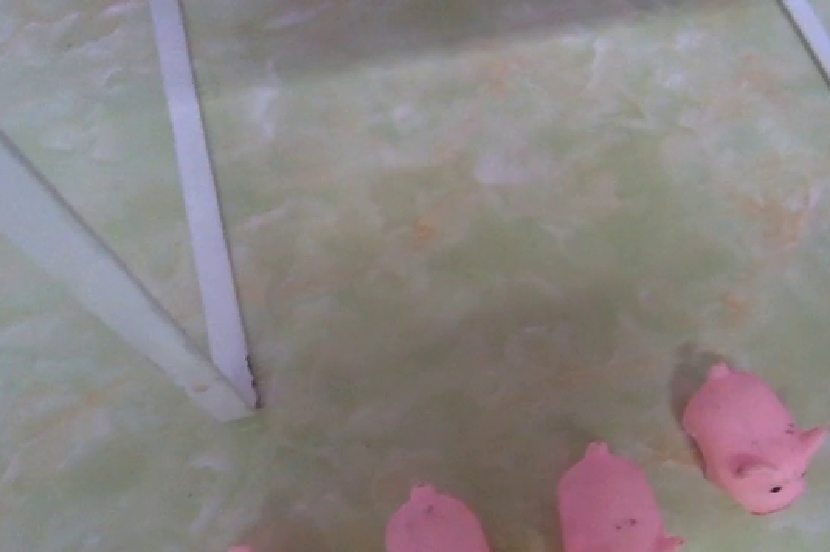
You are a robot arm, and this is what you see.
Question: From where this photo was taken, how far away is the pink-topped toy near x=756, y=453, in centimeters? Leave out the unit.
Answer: 18.7

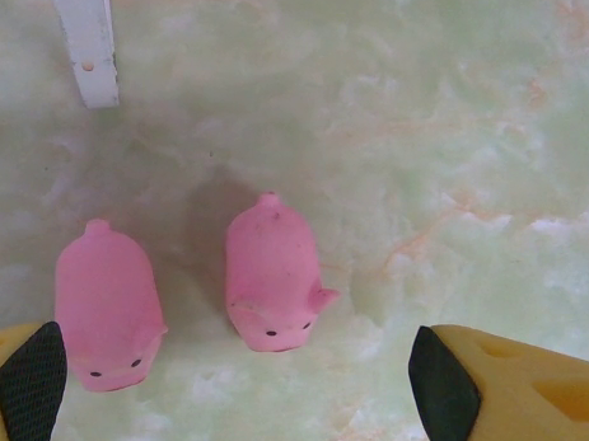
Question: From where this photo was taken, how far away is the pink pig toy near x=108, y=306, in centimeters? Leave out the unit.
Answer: 13.9

